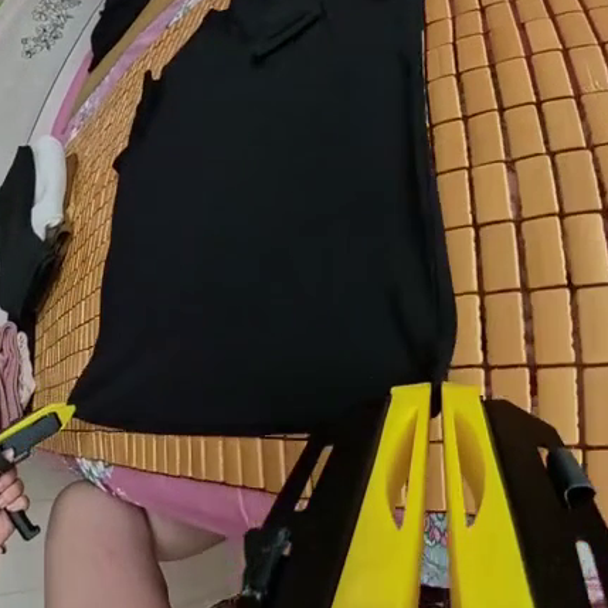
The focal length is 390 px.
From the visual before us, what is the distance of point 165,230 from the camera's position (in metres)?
0.437

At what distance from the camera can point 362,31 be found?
0.319 metres

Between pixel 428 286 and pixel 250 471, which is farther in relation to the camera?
pixel 250 471

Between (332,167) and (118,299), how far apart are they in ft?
1.067

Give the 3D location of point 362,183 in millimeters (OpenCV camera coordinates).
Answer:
(37, -86, 278)

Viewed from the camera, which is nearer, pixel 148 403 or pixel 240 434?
pixel 240 434

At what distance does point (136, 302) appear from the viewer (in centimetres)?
45.1

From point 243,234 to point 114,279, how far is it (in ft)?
0.830

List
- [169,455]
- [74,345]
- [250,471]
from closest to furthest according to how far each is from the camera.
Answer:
[250,471]
[169,455]
[74,345]

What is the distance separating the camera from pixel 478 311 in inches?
8.27

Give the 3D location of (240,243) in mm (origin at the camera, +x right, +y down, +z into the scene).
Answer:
(-55, -52, 346)

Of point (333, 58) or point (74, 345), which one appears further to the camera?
point (74, 345)

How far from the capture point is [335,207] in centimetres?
28.7

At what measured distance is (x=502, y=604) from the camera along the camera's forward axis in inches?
1.79

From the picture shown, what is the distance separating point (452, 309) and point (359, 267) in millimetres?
73

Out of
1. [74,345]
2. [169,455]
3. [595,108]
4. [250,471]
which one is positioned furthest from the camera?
[74,345]

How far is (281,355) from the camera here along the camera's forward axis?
11.48 inches

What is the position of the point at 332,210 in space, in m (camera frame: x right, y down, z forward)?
(0.018, -0.067, 0.289)

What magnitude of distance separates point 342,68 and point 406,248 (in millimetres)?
187

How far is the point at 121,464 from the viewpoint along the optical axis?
1.573 ft

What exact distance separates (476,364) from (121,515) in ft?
1.971

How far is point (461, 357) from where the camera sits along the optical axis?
0.211m

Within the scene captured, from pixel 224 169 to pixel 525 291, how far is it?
0.984 ft
